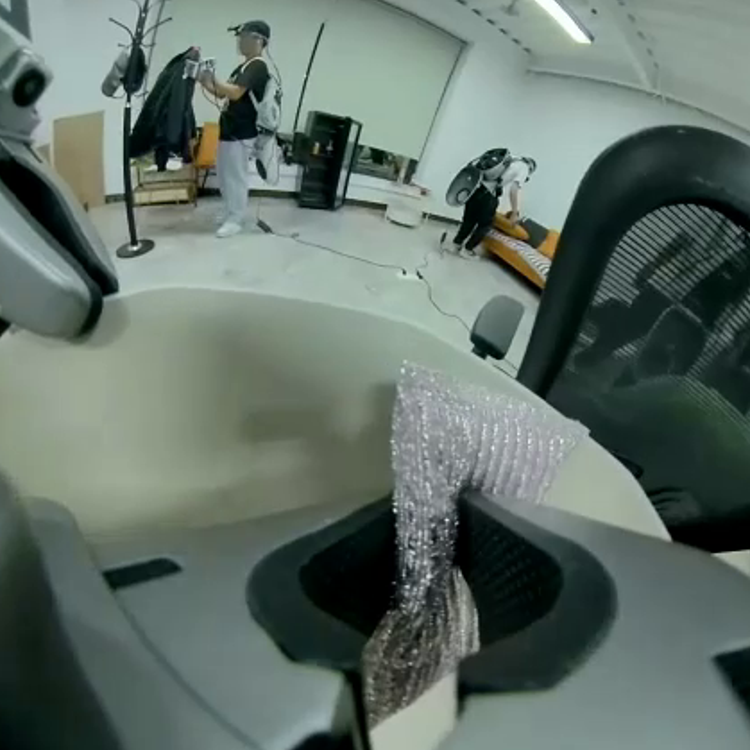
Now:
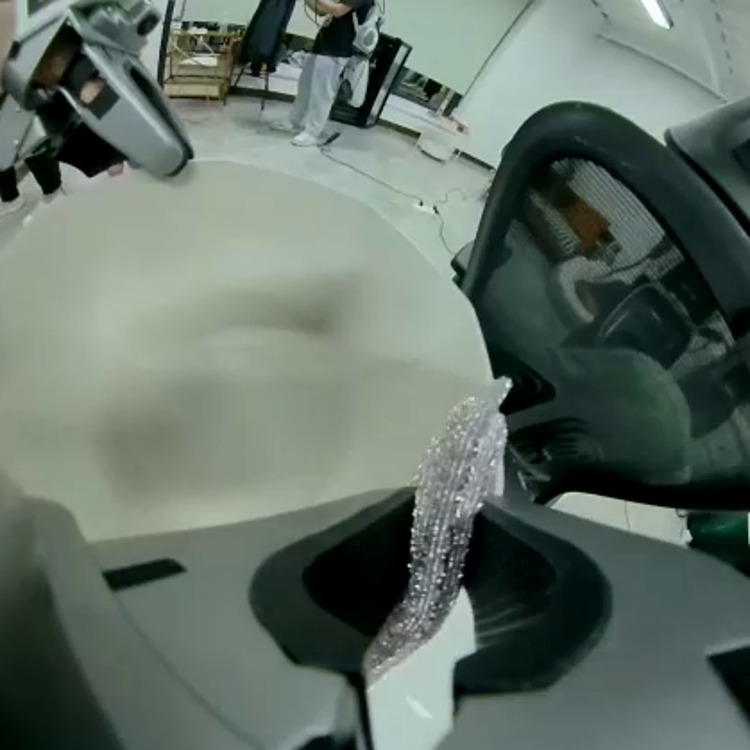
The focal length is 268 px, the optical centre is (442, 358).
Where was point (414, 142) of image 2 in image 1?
[382, 214]
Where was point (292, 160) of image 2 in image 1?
[270, 253]
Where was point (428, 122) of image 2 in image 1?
[392, 192]
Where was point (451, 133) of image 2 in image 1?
[416, 198]
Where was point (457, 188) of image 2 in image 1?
[433, 250]
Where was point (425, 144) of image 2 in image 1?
[393, 214]
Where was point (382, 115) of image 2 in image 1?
[347, 194]
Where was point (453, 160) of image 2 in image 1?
[423, 223]
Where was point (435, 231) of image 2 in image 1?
[424, 297]
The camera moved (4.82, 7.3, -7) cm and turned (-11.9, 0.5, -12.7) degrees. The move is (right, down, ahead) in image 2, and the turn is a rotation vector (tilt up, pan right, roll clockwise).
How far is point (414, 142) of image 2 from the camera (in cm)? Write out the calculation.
Same point in image 1: (382, 214)
Lens distortion: too large to triangulate
Depth ~ 284.6 cm
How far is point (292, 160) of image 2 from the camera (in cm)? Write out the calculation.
Same point in image 1: (270, 253)
Lens distortion: too large to triangulate
Depth ~ 160.8 cm
